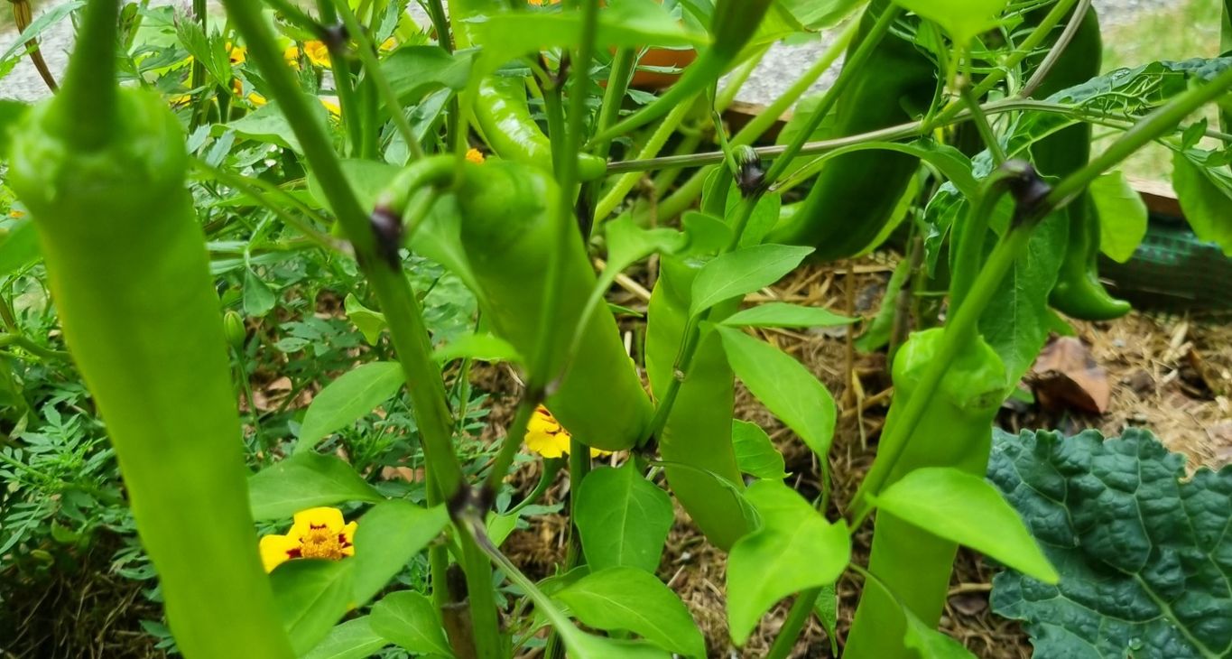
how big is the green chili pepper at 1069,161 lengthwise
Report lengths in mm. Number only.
152
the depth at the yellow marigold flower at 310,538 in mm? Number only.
559
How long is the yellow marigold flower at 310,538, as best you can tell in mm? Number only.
43
